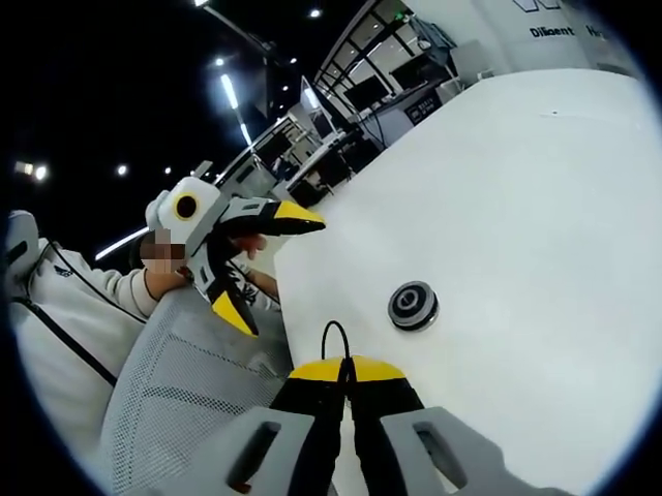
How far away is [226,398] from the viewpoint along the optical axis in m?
0.18

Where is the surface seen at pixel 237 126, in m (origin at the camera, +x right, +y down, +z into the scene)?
(-2.263, -2.783, 3.803)

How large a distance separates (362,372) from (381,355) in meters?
0.10

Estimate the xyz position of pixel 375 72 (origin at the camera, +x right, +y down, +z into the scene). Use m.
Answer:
(0.619, -3.254, 2.903)

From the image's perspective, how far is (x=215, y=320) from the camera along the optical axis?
0.28 m

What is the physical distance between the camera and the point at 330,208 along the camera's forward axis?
1.802 ft

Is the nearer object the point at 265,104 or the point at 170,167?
the point at 265,104

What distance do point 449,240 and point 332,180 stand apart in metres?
3.46

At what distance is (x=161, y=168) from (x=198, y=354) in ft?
14.20

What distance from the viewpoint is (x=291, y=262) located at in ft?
1.52

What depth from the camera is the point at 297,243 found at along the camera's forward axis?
1.724ft

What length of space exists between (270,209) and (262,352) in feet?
0.69

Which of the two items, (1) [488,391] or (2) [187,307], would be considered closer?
(1) [488,391]

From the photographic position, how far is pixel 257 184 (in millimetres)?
4785

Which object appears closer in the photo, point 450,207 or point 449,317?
point 449,317

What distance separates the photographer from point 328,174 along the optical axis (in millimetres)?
3408

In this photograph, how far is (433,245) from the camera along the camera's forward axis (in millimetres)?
222
